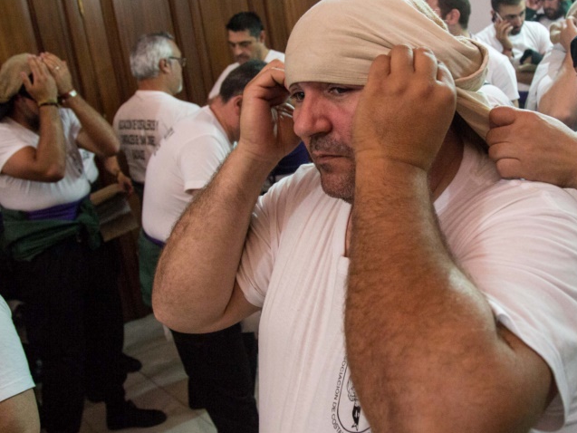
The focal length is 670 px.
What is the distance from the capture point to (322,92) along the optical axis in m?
1.05

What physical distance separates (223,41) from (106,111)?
872 mm

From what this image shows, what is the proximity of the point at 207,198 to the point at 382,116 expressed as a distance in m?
0.49

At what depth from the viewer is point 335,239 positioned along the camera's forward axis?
1.09 m

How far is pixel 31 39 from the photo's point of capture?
393 centimetres

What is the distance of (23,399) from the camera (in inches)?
62.6

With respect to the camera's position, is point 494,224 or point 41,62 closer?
point 494,224

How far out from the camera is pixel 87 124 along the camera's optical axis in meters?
3.35

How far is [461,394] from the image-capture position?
2.30 ft

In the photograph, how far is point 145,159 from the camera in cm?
370

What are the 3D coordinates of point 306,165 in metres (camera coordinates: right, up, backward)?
(0.04, 0.10, -1.32)

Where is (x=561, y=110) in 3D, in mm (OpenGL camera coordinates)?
(969, 378, -2306)

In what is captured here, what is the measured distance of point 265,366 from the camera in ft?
3.76

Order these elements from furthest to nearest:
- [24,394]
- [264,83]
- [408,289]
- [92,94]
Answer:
[92,94]
[24,394]
[264,83]
[408,289]

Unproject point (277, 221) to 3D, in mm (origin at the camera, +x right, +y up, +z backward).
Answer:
(-19, -9, -1276)

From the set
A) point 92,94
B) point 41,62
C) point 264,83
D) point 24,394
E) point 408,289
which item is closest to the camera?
point 408,289

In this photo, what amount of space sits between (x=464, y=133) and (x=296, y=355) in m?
0.45

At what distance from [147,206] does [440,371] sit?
85.0 inches

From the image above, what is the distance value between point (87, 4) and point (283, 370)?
3475 millimetres

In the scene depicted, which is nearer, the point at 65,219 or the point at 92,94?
the point at 65,219

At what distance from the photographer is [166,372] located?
150 inches

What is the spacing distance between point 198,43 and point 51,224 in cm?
176
